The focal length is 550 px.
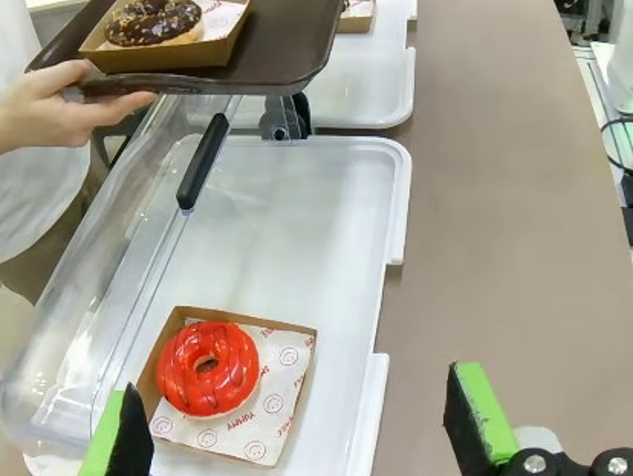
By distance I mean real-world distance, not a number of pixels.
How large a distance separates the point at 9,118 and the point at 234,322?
27.8cm

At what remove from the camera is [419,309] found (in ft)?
1.72

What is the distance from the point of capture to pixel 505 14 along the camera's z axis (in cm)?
85.9

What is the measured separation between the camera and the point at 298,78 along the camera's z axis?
442 millimetres

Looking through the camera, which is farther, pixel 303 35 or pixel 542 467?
pixel 303 35

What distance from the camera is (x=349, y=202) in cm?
61.3

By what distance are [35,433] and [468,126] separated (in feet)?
1.94

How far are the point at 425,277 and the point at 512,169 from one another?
191 millimetres

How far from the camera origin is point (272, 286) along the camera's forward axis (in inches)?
21.74

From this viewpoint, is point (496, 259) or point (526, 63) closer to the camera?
point (496, 259)

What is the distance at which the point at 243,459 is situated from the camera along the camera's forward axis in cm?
43.5

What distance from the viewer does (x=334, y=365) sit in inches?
19.31

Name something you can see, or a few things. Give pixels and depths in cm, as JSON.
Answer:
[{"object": "red donut", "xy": [208, 369], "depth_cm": 46.8}]

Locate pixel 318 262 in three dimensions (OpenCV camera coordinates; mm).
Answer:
(3, 25, 567)

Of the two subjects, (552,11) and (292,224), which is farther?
(552,11)

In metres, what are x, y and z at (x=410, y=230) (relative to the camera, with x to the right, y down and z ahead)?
(0.100, -0.008, 0.586)

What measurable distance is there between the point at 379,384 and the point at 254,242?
0.715 feet

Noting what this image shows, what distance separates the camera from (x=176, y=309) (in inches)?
20.06
